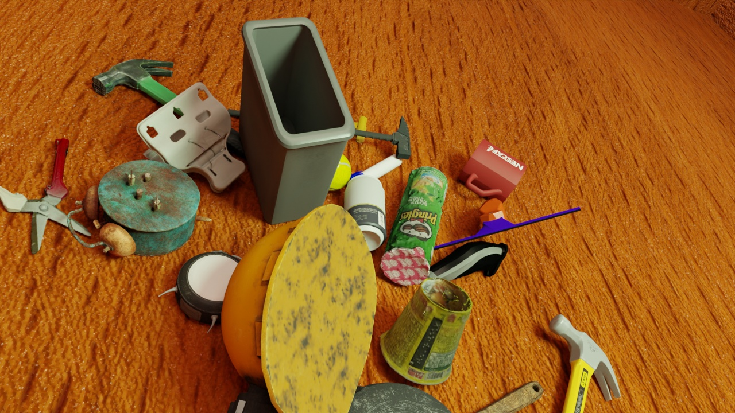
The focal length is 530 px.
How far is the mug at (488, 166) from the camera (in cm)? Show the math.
Edge pixels: (468, 159), (515, 187)
Real size across the view ≈ 10.1 cm
Size in pixels = √((515 - 468)² + (187 - 159)²) = 55 px
Distance from the camera = focal length × real size / size in pixels = 530 × 10.1 / 55 = 97.3 cm
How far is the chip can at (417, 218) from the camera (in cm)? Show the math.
Edge pixels: (427, 167), (401, 284)
Real size across the view ≈ 19.0 cm
Size in pixels = √((427 - 401)² + (284 - 167)²) = 120 px
Distance from the camera = focal length × real size / size in pixels = 530 × 19.0 / 120 = 83.9 cm
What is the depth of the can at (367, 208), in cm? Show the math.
Edge pixels: (366, 175), (370, 250)
Real size across the view ≈ 11.6 cm
Size in pixels = √((370 - 366)² + (250 - 175)²) = 75 px
Distance from the camera = focal length × real size / size in pixels = 530 × 11.6 / 75 = 82.0 cm
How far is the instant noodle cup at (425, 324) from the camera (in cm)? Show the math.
Edge pixels: (442, 278), (408, 380)
Real size across the view ≈ 13.5 cm
Size in pixels = √((442 - 408)² + (380 - 278)²) = 108 px
Distance from the camera = focal length × real size / size in pixels = 530 × 13.5 / 108 = 66.2 cm
